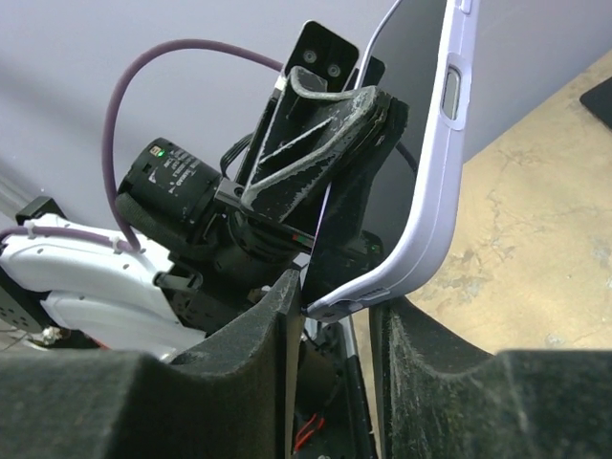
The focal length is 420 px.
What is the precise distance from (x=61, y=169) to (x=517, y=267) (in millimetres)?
625

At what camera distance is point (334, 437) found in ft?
1.313

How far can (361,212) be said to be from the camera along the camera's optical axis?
12.5 cm

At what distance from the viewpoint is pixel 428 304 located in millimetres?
445

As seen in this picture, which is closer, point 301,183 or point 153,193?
point 301,183

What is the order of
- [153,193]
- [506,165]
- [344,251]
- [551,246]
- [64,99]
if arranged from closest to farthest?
[344,251] < [153,193] < [551,246] < [506,165] < [64,99]

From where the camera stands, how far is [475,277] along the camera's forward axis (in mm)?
422

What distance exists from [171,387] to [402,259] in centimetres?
5.9

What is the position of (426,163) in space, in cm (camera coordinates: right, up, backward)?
(2.7, 1.5, -9.2)

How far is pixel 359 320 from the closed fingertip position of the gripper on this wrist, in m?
0.391

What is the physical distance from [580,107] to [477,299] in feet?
0.957

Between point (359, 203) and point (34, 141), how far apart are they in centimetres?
63.6

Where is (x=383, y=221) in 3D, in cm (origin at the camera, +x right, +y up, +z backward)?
(2.1, 0.2, -10.9)

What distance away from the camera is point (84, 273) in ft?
1.244

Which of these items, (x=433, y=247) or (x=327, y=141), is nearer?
(x=433, y=247)

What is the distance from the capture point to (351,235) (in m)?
0.125

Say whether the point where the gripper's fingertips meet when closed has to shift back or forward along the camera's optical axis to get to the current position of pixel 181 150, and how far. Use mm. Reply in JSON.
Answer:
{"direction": "forward", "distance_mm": 136}

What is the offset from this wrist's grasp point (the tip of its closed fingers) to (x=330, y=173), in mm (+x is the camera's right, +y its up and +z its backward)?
(-1, 39, -12)

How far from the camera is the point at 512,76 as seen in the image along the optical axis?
1.866 ft

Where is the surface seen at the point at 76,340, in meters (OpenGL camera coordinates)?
(-0.262, -0.128, -0.493)

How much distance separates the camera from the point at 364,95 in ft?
0.464

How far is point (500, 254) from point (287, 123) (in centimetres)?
30.2

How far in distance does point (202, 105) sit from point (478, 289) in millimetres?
436

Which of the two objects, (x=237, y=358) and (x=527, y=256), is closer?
(x=237, y=358)

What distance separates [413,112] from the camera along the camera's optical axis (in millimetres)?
120

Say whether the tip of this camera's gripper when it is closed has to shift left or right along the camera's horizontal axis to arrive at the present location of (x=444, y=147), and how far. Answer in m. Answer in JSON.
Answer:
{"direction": "right", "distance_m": 0.021}

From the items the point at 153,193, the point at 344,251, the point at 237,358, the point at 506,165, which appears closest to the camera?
the point at 237,358
